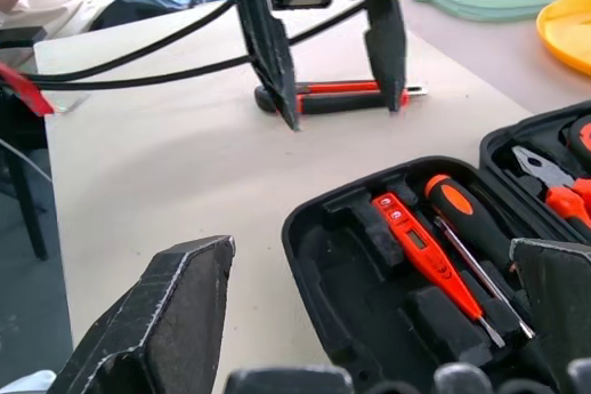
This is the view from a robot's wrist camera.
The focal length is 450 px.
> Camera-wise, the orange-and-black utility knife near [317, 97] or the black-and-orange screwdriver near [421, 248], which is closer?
the black-and-orange screwdriver
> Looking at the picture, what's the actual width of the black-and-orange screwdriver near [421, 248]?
about 15 millimeters
